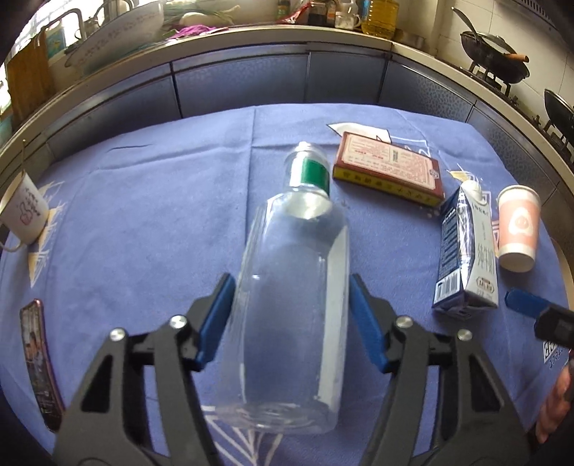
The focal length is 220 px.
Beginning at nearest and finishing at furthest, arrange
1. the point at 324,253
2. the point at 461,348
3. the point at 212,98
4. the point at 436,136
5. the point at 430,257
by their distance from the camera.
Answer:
the point at 461,348 → the point at 324,253 → the point at 430,257 → the point at 436,136 → the point at 212,98

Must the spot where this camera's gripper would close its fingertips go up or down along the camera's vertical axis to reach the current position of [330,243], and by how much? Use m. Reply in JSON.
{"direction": "up", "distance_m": 0.027}

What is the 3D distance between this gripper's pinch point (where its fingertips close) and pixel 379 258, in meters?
0.09

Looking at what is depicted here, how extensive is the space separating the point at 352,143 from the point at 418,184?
0.274 feet

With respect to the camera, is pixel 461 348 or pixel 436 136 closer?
pixel 461 348

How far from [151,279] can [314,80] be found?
27.21 inches

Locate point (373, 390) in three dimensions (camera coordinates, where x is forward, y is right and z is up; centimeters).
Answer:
(11.8, 5.9, -11.7)

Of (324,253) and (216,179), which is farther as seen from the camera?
(216,179)

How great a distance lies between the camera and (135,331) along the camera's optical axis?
0.13 metres

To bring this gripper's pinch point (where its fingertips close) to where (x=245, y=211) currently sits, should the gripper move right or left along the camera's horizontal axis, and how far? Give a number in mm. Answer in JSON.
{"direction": "left", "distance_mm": 41}

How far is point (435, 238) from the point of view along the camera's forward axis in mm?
191

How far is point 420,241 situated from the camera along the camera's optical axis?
0.19 m

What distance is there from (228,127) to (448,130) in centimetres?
39.6

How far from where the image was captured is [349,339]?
0.14m

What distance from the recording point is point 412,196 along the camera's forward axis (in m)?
0.21

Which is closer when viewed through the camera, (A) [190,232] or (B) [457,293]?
(B) [457,293]

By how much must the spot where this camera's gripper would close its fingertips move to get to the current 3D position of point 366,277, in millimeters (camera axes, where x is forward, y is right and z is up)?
(37, 61, -6)

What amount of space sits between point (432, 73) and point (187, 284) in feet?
2.87

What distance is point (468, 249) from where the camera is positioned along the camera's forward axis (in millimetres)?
130

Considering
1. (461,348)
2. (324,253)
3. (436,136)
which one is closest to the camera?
(461,348)

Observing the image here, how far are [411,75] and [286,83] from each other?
475 mm

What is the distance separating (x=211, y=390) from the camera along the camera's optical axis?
0.12m

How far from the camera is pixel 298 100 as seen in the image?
62.0 centimetres

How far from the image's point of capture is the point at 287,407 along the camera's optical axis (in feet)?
0.20

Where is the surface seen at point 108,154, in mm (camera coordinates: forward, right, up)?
(259, -303, 120)

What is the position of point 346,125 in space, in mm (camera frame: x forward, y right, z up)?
(275, 76, 139)

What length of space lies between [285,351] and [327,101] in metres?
0.78
